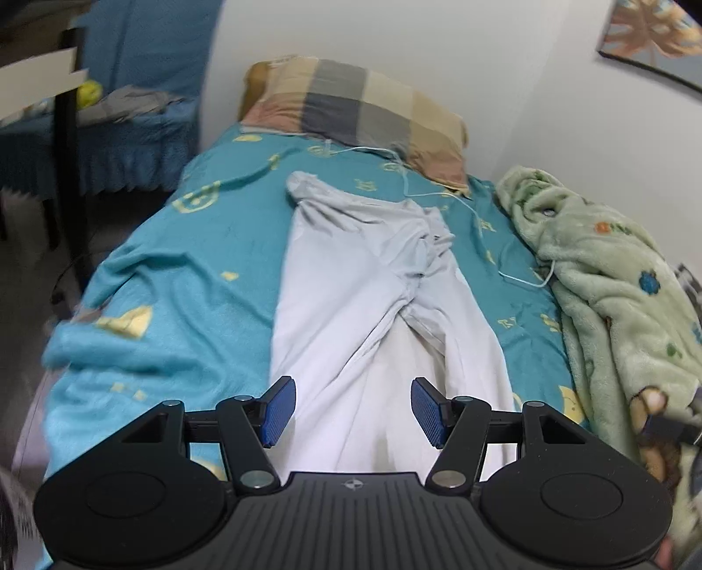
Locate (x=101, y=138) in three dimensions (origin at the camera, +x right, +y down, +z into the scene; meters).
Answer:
(-0.667, -0.445, 0.584)

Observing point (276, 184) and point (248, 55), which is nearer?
point (276, 184)

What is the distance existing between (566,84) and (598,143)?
32.3 centimetres

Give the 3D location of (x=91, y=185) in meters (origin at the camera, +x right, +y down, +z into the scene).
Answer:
(-0.760, -0.353, 0.675)

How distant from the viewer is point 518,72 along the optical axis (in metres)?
0.970

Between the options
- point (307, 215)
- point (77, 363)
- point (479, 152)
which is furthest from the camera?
point (479, 152)

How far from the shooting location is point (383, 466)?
0.220 m

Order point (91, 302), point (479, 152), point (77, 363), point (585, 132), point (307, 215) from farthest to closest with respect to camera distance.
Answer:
point (479, 152) → point (585, 132) → point (307, 215) → point (91, 302) → point (77, 363)

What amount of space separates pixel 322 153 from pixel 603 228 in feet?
2.146

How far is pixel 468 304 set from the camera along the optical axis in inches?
15.89

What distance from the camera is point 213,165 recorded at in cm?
52.9

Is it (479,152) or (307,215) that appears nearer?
(307,215)

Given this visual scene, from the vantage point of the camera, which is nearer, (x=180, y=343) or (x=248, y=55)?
(x=180, y=343)

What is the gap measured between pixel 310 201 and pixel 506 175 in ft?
2.424

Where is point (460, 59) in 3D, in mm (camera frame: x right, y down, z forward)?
(406, -942, 939)

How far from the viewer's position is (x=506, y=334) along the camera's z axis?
1.358ft

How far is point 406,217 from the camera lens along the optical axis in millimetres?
532

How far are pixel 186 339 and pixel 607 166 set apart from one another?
1.196 m

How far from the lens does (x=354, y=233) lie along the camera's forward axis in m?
0.459

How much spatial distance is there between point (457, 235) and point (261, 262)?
428mm

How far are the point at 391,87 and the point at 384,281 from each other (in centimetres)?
85.6

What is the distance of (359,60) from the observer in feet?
3.039

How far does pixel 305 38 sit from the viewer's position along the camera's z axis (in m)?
0.850
